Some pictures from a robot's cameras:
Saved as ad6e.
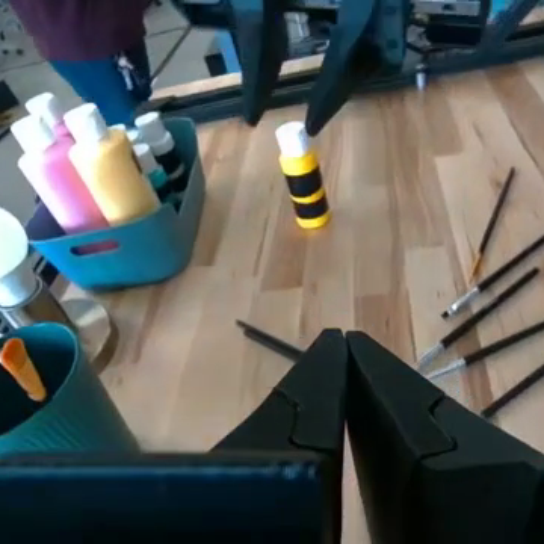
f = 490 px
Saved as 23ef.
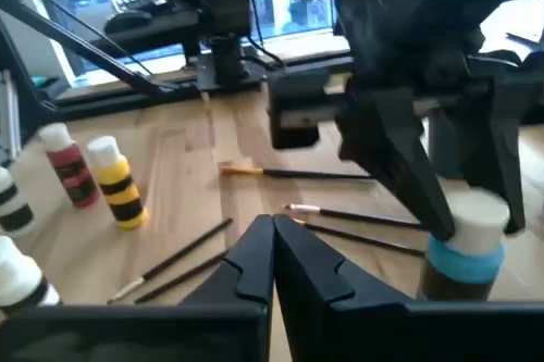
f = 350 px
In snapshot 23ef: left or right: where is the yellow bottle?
left
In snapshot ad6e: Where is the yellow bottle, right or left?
left
